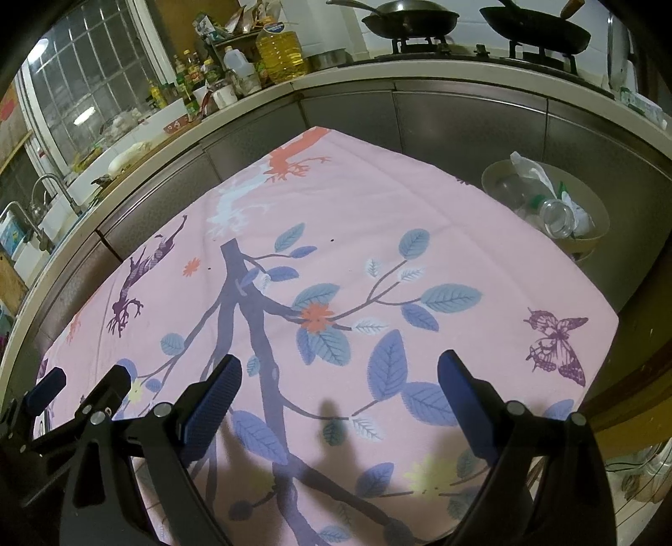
depth of the spot at 256,95
Report lengths in inches. Just the number.
Answer: 23.9
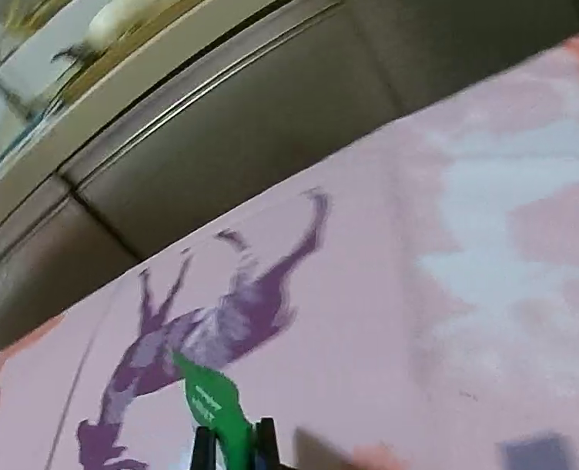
depth of the spot at 540,346
Report lengths in inches. Just the number.
Answer: 6.6
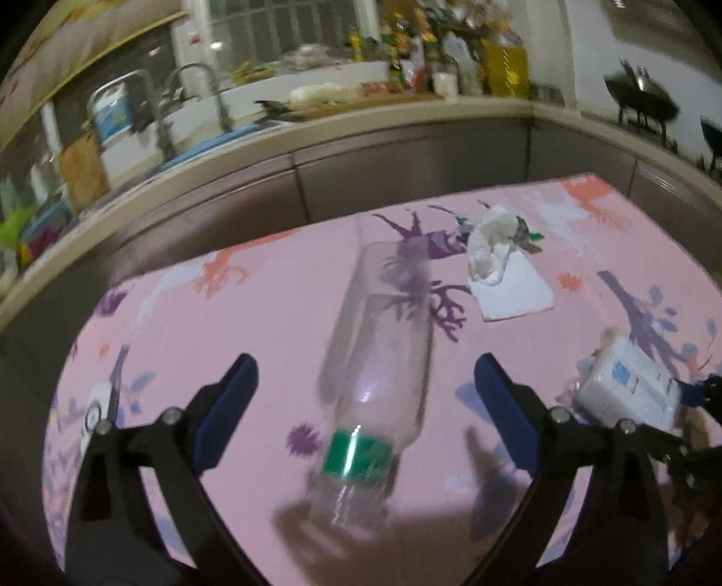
depth of the spot at 483,127
Report lengths in inches. Just the number.
Answer: 24.7
